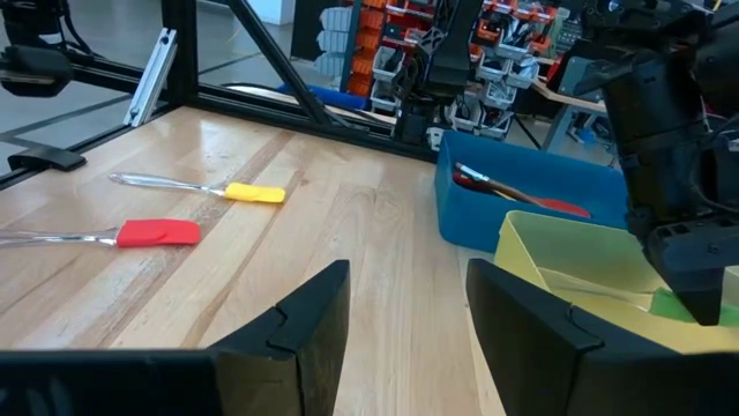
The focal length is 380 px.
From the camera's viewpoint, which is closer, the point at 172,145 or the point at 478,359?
the point at 478,359

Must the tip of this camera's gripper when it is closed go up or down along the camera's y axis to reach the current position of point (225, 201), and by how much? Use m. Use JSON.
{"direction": "up", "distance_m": 0.029}

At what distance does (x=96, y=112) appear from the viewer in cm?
244.7

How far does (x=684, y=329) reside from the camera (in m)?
0.346

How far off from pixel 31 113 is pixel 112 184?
2668mm

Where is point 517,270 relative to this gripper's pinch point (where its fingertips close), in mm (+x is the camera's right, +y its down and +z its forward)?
(103, 27, 179)

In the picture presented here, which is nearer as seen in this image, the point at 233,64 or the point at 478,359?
the point at 478,359

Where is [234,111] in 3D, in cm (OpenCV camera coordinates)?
(-21.2, -15.6, 58.3)

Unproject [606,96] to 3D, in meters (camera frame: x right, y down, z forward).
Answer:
(0.181, -0.088, 0.285)

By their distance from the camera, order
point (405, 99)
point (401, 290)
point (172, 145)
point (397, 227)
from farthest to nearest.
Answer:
1. point (405, 99)
2. point (172, 145)
3. point (397, 227)
4. point (401, 290)

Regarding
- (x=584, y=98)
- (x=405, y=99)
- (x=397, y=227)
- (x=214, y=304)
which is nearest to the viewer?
(x=214, y=304)

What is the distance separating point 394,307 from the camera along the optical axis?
0.991ft

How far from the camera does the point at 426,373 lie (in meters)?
0.255

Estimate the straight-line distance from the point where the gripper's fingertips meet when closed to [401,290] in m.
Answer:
0.219

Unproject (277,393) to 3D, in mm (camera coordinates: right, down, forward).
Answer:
(-12, 24, 50)

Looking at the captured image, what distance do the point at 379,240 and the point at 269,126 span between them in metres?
0.306

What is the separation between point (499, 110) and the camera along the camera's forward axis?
6.771ft

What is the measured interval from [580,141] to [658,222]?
11.225 ft

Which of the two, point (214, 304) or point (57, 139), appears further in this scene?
point (57, 139)

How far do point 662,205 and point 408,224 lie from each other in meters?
0.226

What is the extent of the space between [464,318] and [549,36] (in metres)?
2.002

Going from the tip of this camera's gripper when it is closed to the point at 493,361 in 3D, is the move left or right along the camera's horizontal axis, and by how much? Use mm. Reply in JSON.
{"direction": "right", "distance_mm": 19}

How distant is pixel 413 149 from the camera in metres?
0.578

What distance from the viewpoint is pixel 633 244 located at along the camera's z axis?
330mm

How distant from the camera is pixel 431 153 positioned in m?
0.578

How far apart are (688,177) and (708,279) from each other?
70mm

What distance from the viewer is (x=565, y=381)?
61 millimetres
